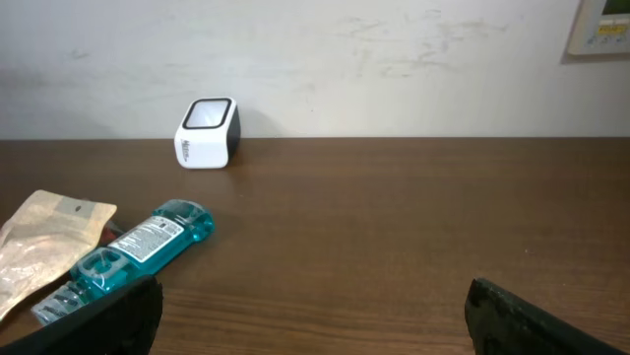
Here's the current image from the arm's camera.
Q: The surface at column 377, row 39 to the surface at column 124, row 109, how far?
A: 52.9 centimetres
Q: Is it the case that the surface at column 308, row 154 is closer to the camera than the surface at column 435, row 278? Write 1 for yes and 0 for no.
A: 0
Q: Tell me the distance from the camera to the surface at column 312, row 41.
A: 55.2 centimetres
